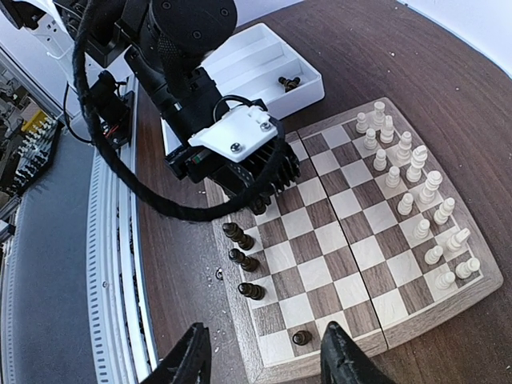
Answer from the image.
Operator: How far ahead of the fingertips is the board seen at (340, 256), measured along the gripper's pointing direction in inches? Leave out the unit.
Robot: 6.1
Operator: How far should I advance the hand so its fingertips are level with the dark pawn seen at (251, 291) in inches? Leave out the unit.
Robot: 4.9
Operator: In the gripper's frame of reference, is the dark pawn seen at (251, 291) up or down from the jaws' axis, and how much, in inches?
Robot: 4.0 down
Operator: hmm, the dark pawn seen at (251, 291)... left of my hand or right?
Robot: left
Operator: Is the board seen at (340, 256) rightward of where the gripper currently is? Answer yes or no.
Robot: Yes.
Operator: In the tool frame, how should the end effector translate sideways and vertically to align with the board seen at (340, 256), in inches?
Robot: 3.2 right and 3.2 down
